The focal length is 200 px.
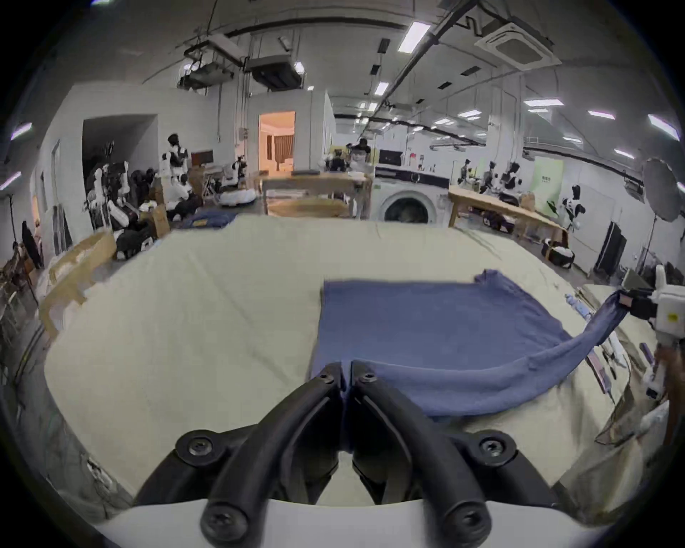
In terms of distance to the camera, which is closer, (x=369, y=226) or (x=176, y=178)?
(x=369, y=226)

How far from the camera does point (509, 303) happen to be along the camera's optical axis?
43.1 centimetres

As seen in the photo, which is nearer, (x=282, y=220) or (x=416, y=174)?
(x=282, y=220)

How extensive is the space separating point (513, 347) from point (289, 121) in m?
6.83

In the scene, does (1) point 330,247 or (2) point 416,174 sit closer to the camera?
(1) point 330,247

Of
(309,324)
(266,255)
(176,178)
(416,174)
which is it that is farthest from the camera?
(176,178)

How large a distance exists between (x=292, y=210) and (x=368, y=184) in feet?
2.15

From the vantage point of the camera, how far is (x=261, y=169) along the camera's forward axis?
5546mm

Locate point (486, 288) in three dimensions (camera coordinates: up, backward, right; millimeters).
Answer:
(-38, -478, 401)

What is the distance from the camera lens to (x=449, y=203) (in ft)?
4.52

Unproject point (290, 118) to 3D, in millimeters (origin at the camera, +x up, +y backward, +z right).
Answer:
(4670, -4775, -1545)

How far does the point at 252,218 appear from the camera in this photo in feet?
3.00

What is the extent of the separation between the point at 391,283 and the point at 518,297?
1.276 feet

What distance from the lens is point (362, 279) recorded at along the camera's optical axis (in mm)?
514

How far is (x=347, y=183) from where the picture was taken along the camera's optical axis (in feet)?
4.64

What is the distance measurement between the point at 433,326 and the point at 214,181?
418.9 cm

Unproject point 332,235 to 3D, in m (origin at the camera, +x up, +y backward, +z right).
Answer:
(0.150, -0.770, -0.040)

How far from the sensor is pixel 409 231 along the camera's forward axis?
90.0cm

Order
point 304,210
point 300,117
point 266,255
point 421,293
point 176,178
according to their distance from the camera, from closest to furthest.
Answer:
point 421,293
point 266,255
point 304,210
point 176,178
point 300,117

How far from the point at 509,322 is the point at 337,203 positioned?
68.96 inches

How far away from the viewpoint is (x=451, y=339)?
34.4 cm

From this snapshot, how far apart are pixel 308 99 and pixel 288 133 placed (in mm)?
1206

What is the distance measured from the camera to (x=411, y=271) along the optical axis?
569mm
